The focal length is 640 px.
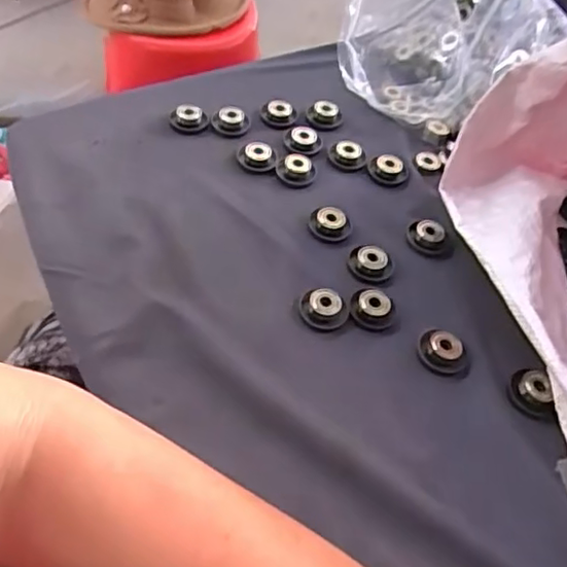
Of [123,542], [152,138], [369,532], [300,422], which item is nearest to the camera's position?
[123,542]

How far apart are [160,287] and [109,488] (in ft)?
0.619

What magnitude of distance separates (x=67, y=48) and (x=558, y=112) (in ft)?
3.813

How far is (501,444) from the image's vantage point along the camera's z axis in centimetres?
40.4

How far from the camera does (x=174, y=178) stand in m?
0.505

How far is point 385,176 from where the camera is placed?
1.768 ft

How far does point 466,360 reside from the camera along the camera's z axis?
43.1cm

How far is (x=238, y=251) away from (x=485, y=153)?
0.703 ft

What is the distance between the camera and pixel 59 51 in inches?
52.54

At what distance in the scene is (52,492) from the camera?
0.861 feet

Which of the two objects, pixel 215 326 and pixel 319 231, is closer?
pixel 215 326

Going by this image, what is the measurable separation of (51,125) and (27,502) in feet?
1.168

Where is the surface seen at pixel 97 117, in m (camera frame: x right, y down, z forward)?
(-0.159, -0.142, 0.530)

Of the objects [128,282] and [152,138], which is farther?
[152,138]

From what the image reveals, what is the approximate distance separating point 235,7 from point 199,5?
66 mm

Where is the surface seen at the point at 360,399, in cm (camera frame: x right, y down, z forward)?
(4.7, 7.1, 41.2)

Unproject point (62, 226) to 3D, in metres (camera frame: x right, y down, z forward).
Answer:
(-0.161, -0.042, 0.457)

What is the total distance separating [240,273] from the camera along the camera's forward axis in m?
0.458

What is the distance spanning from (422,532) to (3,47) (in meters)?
1.407

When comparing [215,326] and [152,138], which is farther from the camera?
[152,138]

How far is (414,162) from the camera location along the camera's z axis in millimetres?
558

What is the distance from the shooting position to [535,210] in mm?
458

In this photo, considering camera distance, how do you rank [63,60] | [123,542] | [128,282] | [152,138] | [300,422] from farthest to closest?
[63,60]
[152,138]
[128,282]
[300,422]
[123,542]
